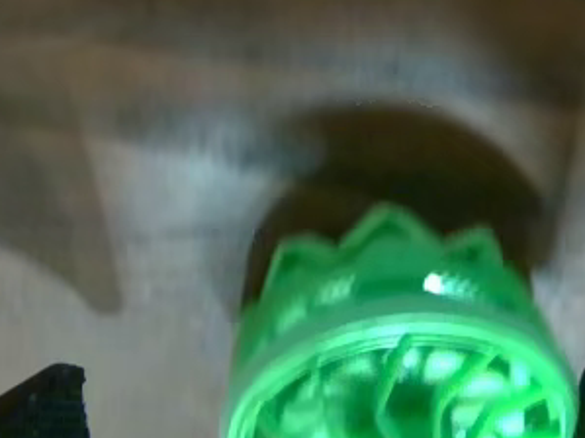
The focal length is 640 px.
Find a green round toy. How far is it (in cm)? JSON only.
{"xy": [400, 411], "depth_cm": 8.4}
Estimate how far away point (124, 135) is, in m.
0.090
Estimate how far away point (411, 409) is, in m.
0.084
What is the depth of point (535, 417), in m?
0.088
